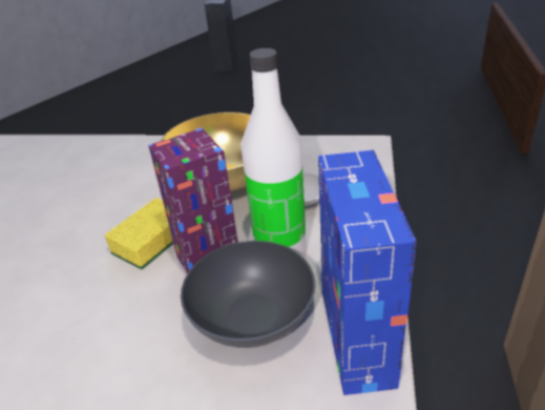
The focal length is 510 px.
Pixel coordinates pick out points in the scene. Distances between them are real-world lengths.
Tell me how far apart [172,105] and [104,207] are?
1.833 meters

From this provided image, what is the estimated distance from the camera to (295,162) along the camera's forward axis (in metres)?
0.632

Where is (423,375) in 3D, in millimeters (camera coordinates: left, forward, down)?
(-379, 1279, 427)

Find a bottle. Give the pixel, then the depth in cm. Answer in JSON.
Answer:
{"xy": [273, 162], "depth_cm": 61.6}

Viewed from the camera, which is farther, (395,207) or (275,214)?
(275,214)

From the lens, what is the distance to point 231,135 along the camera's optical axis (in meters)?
0.961

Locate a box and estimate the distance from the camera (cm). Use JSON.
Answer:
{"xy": [363, 270], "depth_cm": 44.8}

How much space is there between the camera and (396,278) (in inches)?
17.97

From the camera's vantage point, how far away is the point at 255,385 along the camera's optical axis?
0.581m

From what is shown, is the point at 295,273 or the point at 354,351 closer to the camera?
the point at 354,351

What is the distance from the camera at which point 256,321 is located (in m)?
0.649

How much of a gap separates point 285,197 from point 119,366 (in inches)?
11.28

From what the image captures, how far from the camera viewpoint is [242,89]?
2713mm

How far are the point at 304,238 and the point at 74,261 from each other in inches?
13.73

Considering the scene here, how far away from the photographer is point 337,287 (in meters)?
0.508

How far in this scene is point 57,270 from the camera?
76.0cm

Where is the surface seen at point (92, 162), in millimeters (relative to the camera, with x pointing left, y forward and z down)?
(349, 1000, -83)

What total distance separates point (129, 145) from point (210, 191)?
0.463 meters

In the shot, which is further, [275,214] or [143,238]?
[143,238]

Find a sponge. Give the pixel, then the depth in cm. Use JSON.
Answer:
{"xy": [141, 236], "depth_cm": 74.7}
